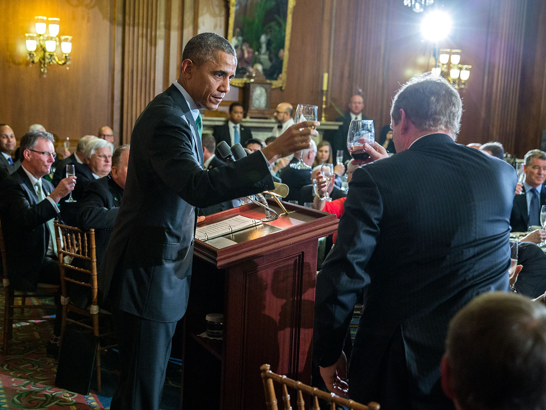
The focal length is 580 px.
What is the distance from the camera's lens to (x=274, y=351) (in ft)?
7.98

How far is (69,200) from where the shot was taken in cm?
485

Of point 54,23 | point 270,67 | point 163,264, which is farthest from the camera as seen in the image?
point 270,67

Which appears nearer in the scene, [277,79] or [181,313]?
[181,313]

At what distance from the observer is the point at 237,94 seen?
967cm

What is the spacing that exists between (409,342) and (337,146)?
8.16m

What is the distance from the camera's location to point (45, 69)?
8.24m

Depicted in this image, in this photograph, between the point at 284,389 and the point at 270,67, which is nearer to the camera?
the point at 284,389

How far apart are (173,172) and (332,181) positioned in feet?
8.89

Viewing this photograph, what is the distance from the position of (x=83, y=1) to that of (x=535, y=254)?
7.28 metres

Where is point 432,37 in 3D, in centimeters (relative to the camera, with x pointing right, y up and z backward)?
(294, 308, -1075)

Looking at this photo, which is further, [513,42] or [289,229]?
[513,42]

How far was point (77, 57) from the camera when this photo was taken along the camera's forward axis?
8421 millimetres

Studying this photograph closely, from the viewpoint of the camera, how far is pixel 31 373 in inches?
142

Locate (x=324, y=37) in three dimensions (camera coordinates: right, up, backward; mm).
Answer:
(887, 2893, -10063)

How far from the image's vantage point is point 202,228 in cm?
258

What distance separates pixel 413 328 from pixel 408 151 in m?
0.51

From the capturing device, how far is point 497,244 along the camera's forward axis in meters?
1.71

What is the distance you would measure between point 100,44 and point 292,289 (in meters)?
7.13

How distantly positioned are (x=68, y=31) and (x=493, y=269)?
7984mm

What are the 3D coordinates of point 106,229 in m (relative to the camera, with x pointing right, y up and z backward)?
(-1.05, -0.15, -3.66)

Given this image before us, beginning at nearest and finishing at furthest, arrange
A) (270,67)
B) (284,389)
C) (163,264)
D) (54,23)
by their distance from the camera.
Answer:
(284,389), (163,264), (54,23), (270,67)

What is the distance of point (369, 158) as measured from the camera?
2161 millimetres
